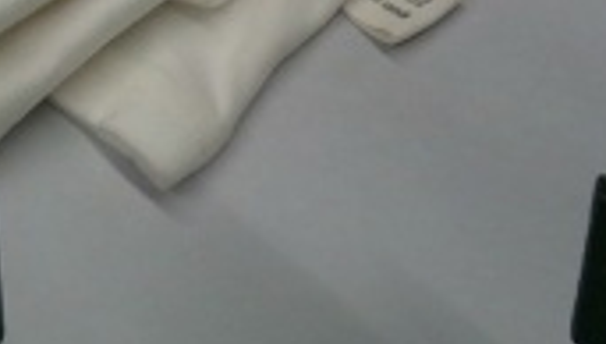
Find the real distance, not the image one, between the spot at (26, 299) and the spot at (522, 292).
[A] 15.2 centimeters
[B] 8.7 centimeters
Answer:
B
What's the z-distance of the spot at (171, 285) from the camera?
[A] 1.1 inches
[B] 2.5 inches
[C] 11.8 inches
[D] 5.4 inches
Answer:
D
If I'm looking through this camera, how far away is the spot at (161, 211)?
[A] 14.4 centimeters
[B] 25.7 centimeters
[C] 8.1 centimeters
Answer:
A
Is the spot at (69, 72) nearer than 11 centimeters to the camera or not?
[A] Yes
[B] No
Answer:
B
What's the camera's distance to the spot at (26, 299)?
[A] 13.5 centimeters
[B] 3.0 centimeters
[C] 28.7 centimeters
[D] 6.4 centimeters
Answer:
A
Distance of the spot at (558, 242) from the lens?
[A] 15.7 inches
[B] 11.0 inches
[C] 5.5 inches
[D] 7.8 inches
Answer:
C
